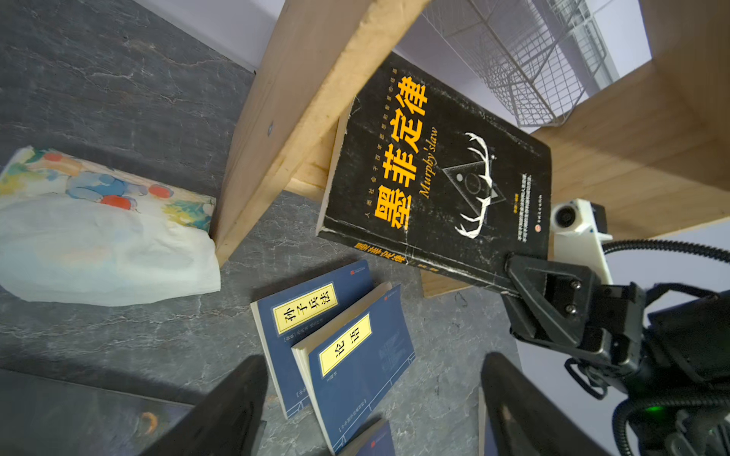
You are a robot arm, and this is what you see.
Question for the scene: gripper goes 300mm ahead in its facing direction — is the white floral packet still beyond it? Answer yes or no.
No
How much left-right adjustment before the fingers are lined up with the white floral packet (millimetres)?
214 to the left
For the gripper to line up with the black book, what vertical move in the tool frame is needed (millimetres)?
35 up
Does the TCP fall short of the black book after 58mm along its heading? Answer yes or no.
Yes
Could you work out how far sideways the hand has to go to line up with the black book (millimetres)?
53 to the right
